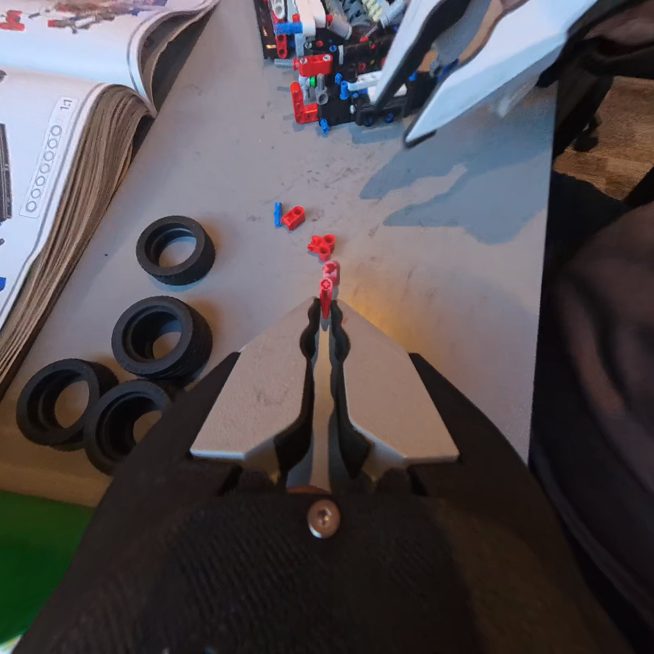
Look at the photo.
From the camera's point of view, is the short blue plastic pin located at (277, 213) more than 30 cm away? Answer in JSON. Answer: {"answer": false}
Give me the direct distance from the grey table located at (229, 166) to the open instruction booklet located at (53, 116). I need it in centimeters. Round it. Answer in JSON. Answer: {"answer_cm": 10}
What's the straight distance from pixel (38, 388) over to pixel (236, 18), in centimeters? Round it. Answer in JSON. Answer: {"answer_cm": 34}
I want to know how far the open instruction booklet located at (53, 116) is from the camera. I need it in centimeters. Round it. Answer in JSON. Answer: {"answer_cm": 17}
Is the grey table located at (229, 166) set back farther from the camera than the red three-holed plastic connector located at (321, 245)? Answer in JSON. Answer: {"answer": true}
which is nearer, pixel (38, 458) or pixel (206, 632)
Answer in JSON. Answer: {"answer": "pixel (206, 632)"}
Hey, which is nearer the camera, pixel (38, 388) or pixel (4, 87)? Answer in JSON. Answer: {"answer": "pixel (38, 388)"}
